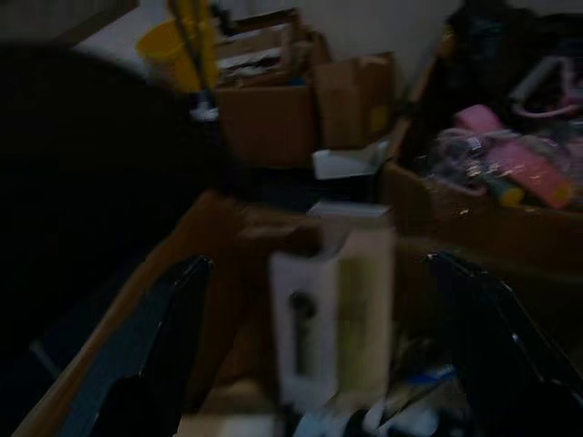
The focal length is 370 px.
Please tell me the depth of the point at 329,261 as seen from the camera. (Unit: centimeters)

roughly 30 centimeters

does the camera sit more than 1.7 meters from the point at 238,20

no

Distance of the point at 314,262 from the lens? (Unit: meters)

roughly 0.31 meters

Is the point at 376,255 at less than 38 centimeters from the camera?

yes

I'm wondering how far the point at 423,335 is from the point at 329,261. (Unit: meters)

roughly 0.15 meters

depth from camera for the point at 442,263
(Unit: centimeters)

roughly 10 centimeters

